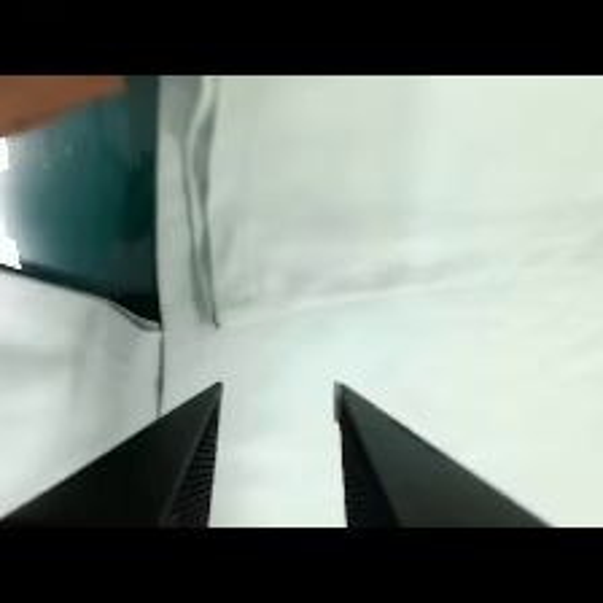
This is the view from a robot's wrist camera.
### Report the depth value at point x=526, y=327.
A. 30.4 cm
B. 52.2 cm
A

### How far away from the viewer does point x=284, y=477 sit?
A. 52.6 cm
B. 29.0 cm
B

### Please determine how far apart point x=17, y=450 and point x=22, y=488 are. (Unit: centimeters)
1.7 cm

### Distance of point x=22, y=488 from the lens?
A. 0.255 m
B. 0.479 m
A

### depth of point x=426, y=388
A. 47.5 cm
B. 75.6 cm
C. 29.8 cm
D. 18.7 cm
C

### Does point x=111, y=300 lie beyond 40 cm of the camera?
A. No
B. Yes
A

